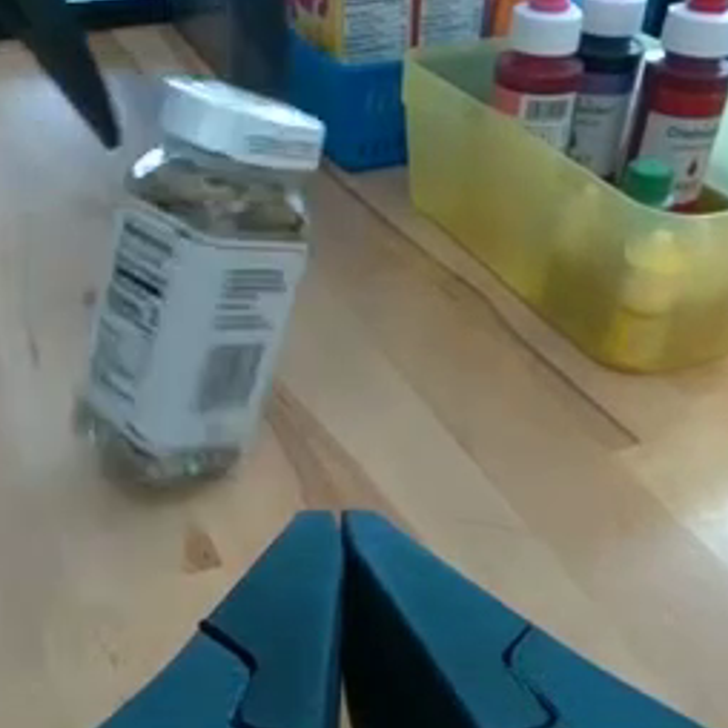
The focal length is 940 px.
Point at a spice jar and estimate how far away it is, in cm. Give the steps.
Position in the image: (193, 310)
Opposite edges: (140, 479), (252, 96)
Apparent size = √((252 - 140)² + (479 - 96)²) = 399 px
Real size ≈ 11.4 cm
Distance = focal length × real size / apparent size = 940 × 11.4 / 399 = 26.9 cm
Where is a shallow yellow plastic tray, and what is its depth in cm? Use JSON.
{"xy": [669, 290], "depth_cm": 30.9}
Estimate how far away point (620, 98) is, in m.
0.387
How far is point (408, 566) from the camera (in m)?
0.090
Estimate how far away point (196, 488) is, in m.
0.287
